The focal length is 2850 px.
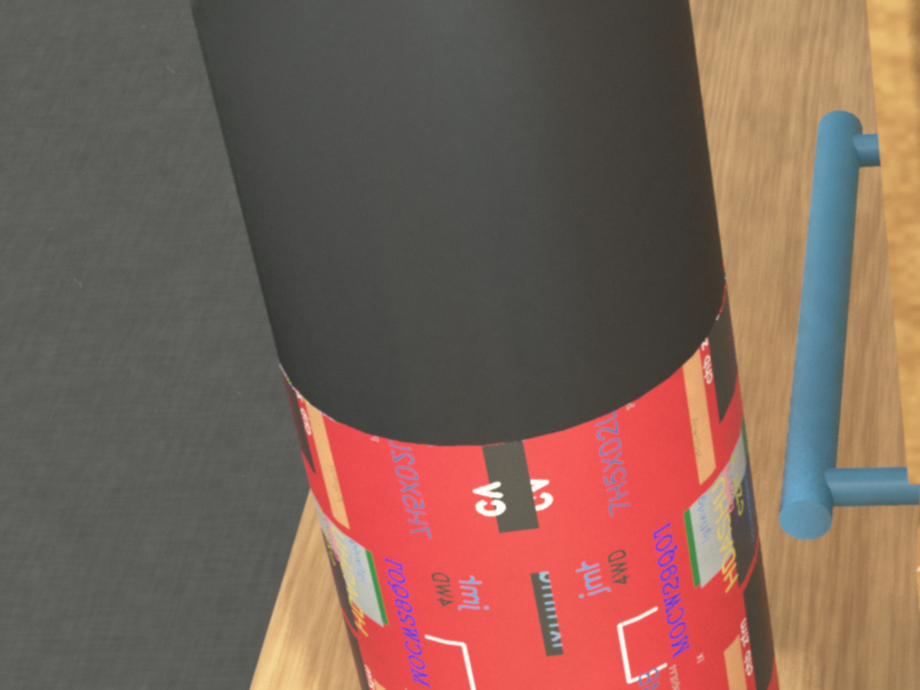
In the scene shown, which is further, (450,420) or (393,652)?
(393,652)

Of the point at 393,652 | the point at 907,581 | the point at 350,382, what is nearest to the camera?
the point at 350,382

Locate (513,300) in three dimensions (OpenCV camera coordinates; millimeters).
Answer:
(9, -8, 497)

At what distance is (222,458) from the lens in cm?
214.3

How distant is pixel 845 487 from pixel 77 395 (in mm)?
1693

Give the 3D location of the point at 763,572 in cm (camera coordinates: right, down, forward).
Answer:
(6.2, 4.7, 58.6)

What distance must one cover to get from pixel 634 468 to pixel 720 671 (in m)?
0.063

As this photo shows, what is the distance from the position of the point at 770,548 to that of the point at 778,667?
4.3 cm

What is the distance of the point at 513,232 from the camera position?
489 millimetres

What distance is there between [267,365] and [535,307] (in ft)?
5.699

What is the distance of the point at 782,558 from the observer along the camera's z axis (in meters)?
0.710

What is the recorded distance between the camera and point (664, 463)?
0.532 m

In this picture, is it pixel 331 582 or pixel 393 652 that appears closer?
pixel 393 652

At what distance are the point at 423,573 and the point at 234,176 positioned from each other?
0.278 feet

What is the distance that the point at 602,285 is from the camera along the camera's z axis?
502 mm

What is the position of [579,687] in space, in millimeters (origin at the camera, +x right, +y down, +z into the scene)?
(23, 66, 553)

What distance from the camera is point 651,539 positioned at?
0.539 metres

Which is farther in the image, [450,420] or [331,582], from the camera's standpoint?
[331,582]

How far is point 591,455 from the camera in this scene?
0.521m

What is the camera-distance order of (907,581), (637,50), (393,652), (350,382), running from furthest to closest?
(907,581), (393,652), (350,382), (637,50)

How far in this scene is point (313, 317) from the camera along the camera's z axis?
51.4 centimetres

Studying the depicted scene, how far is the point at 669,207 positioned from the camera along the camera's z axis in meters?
0.507
